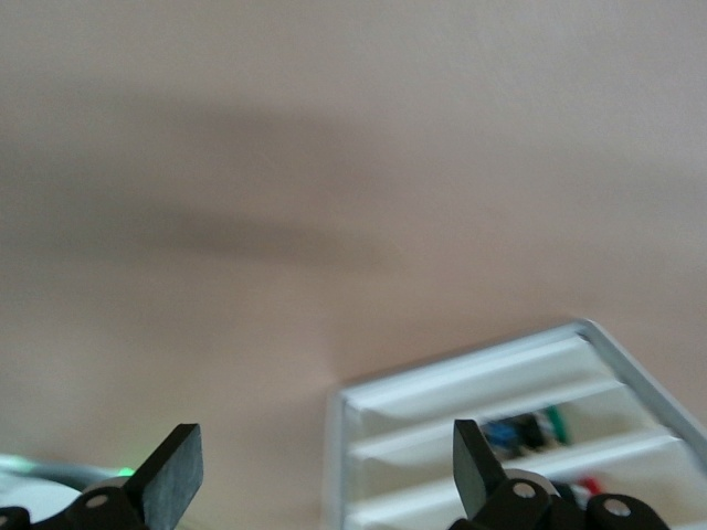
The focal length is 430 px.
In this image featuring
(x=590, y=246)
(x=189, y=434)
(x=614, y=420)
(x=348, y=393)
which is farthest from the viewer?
(x=348, y=393)

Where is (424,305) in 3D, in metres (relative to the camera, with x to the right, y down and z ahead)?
(0.069, 0.036, 0.435)

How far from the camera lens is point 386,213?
391mm

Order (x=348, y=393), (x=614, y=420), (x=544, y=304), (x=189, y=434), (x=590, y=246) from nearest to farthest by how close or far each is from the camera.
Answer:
(x=189, y=434) < (x=614, y=420) < (x=590, y=246) < (x=544, y=304) < (x=348, y=393)

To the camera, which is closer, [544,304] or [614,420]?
[614,420]

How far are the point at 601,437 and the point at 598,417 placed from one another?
18 millimetres

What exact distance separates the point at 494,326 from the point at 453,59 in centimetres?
26.0

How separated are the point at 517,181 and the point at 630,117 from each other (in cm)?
10.2

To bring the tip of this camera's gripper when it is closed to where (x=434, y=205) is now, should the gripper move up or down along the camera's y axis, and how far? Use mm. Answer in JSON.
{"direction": "up", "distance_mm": 120}

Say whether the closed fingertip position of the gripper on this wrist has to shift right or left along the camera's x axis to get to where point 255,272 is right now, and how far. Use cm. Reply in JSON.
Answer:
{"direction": "left", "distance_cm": 8.8}

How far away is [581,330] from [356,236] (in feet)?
0.812

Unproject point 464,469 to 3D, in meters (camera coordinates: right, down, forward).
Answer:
(0.033, 0.062, 0.132)

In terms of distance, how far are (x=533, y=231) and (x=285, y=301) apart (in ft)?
0.815

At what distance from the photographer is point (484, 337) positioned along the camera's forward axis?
452mm

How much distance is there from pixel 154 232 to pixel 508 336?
36.9 cm

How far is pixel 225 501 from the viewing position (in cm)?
57.2

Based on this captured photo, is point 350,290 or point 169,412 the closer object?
point 350,290

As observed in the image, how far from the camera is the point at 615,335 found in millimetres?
452

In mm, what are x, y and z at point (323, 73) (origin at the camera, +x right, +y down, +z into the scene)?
(-27, -156, 339)

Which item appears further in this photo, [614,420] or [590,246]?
[590,246]

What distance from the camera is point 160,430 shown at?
0.511 metres

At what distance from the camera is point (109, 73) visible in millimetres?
338

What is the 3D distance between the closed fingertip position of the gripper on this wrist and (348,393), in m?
0.315

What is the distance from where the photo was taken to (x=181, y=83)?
34.1 centimetres

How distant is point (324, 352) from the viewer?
461mm

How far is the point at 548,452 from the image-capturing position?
34.4 centimetres

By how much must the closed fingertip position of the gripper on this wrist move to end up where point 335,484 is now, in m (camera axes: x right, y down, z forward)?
(-0.008, 0.122, 0.202)
